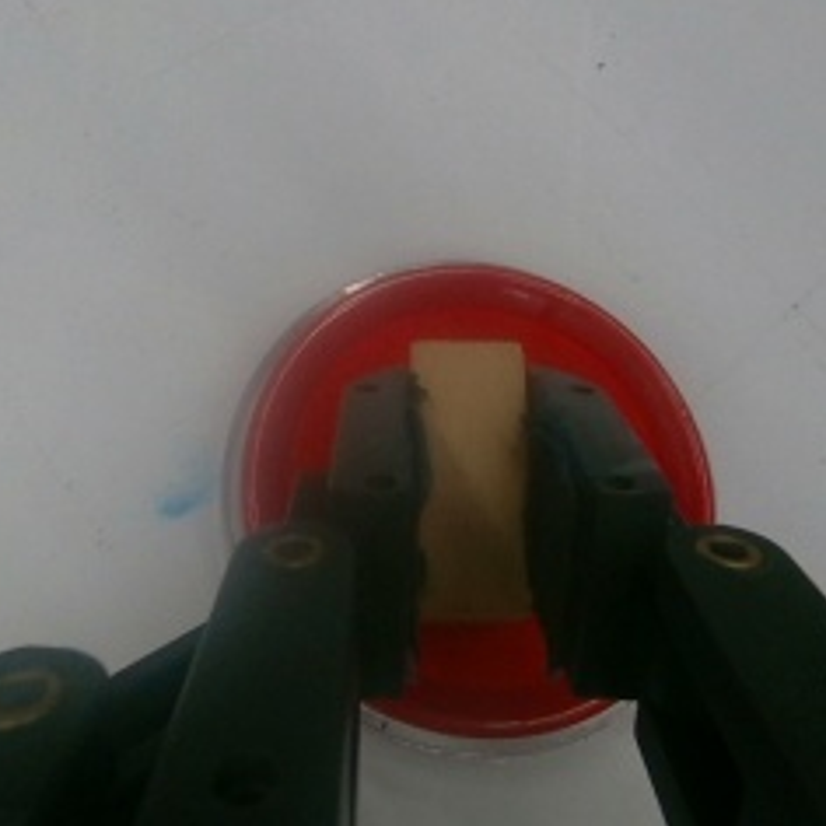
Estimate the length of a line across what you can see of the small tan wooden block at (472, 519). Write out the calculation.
Actual size ≈ 3.6 cm
Edge pixels: (466, 343), (476, 616)
Size in the image = √((476 - 466)² + (616 - 343)²) = 273 px
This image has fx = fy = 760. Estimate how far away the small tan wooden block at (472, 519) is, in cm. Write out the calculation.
Distance = focal length · actual size / size in the image = 760 · 3.6 / 273 = 10.0 cm
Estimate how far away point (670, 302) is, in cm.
15.5
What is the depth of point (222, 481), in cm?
12.8
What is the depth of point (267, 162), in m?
0.150
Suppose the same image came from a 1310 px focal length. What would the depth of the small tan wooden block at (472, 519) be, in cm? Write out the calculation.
Distance = focal length · actual size / size in the image = 1310 · 3.6 / 273 = 17.3 cm
